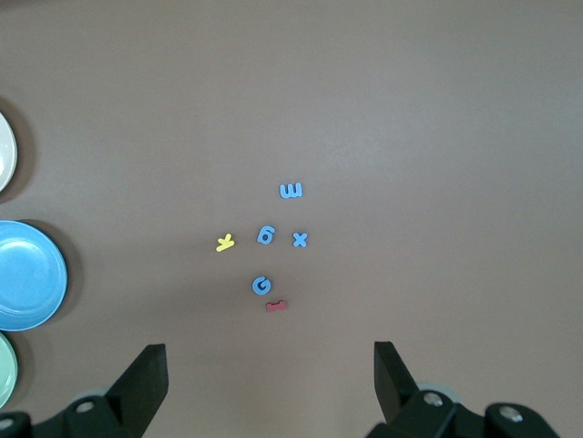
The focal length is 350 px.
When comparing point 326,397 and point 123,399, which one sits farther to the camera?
point 326,397

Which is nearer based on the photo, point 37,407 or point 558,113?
point 558,113

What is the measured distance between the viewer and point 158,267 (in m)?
0.633

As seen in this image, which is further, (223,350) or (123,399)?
(223,350)

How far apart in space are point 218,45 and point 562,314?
0.772 metres

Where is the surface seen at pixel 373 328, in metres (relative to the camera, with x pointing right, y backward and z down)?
(0.146, -0.640, 0.197)

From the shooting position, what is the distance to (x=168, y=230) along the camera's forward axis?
62.6 centimetres

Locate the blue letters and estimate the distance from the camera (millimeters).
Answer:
(264, 235), 623 millimeters

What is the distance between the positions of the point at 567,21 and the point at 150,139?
72.6cm

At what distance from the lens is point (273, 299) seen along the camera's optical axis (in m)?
0.637

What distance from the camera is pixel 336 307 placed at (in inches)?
25.08

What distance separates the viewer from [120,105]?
1.985 ft

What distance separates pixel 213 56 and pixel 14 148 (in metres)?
0.378

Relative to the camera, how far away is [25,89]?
60.4cm

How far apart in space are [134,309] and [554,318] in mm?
765

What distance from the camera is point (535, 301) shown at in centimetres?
63.0

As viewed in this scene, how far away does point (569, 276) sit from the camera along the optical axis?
625 mm

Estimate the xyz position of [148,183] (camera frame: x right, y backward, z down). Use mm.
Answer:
(-254, -618, -64)
